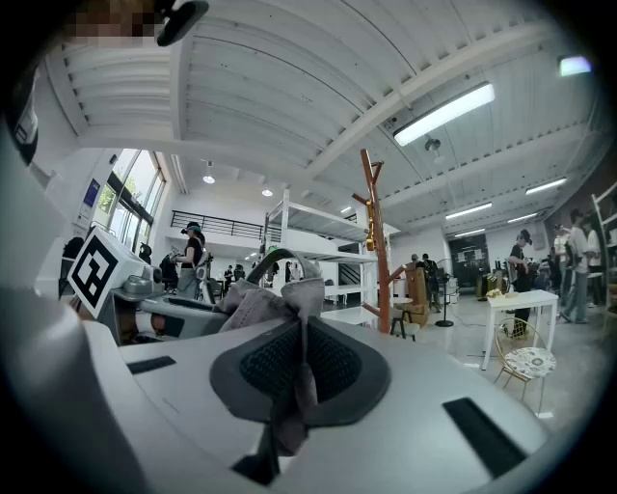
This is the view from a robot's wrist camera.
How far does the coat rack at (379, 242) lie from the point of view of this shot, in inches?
Approximately 19.5 in.
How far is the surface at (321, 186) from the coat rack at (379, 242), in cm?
Approximately 237.4 cm.
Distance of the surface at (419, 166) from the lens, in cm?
Approximately 198.9 cm.
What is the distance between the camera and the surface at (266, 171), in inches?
Approximately 84.4 in.
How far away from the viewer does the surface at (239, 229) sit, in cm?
Approximately 673.9 cm.
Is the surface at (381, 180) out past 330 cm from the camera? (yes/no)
No.
